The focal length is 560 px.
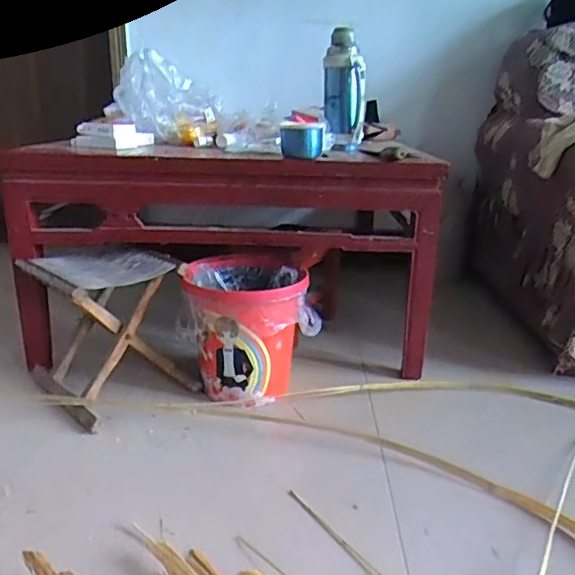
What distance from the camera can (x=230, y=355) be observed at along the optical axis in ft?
3.86

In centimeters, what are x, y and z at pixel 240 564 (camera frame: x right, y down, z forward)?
(-6.6, 39.1, 79.0)

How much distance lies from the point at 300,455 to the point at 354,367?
44.3 cm

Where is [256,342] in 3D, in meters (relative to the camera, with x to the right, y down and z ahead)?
(-0.065, 0.115, 1.161)

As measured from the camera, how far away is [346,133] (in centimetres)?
154.0

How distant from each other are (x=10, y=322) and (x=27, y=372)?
0.41m

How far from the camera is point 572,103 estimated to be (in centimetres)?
146.9

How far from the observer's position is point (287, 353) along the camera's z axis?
4.084 feet

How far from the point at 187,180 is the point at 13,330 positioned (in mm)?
724

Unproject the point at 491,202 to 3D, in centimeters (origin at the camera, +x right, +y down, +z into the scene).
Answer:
(69.6, -29.1, 190.2)

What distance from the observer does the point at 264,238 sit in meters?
1.33

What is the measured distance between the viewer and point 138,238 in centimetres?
130.4

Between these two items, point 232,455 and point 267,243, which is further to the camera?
point 267,243

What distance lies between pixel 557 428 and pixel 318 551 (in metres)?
0.71

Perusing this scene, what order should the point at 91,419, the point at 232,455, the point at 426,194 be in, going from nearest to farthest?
the point at 232,455 < the point at 91,419 < the point at 426,194

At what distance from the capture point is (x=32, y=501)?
2.948 feet

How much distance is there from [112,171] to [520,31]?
1.47 metres

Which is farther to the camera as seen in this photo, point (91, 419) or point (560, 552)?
point (91, 419)

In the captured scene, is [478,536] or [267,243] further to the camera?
[267,243]

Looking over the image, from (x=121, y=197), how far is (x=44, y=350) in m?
0.43

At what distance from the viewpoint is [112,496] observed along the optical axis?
35.77 inches

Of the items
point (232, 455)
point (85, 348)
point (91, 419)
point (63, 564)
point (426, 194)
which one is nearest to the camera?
point (63, 564)

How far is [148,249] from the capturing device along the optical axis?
1.33 metres
